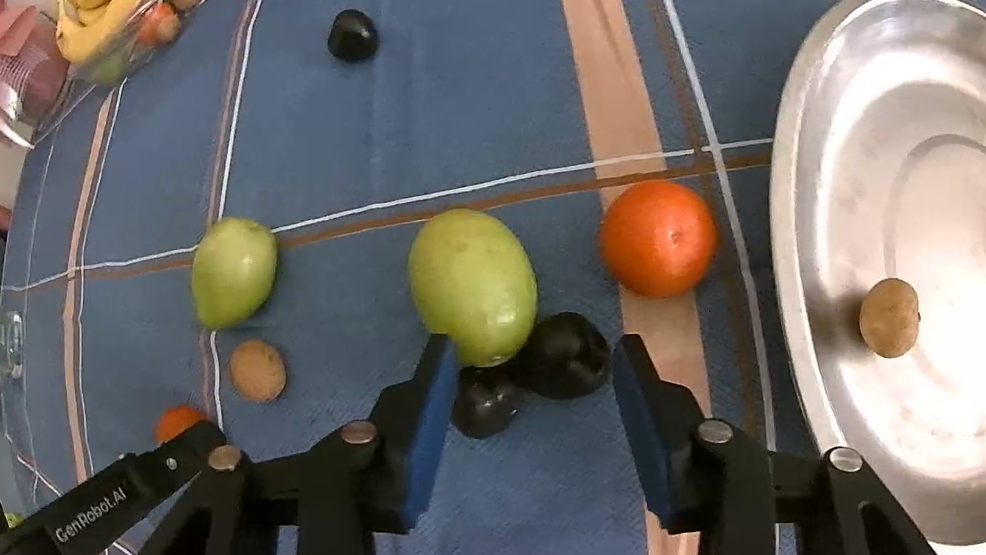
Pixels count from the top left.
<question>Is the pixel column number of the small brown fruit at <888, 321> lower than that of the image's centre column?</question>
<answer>No</answer>
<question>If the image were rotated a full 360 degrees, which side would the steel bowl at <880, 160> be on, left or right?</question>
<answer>Right</answer>
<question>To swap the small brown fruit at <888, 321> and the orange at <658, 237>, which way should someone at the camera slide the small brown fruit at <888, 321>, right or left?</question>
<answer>Left</answer>
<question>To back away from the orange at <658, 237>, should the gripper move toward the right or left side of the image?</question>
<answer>Left</answer>
